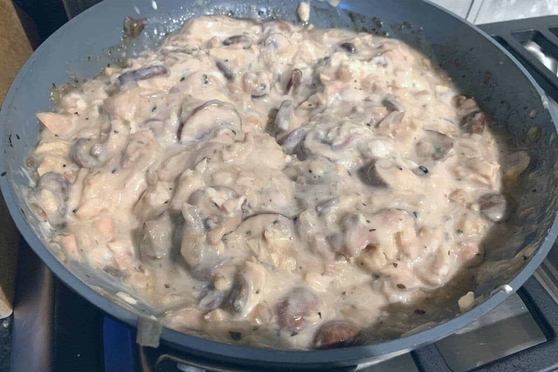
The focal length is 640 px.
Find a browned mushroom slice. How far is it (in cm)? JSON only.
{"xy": [209, 120], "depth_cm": 37.1}
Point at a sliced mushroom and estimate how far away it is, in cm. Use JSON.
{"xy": [265, 225], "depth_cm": 32.7}
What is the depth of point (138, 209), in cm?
34.3
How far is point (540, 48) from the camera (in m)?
0.470
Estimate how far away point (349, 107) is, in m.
0.398
